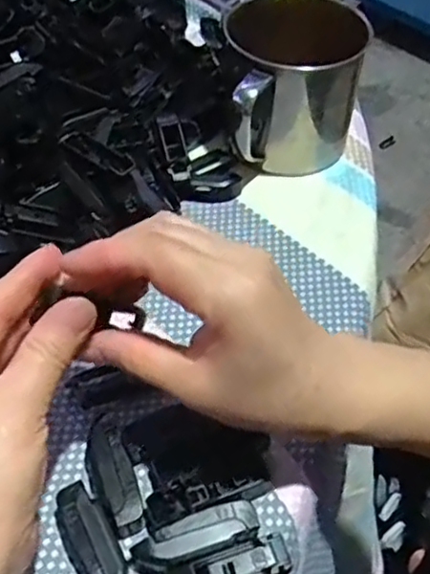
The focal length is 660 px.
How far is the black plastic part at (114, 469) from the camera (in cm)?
30.8
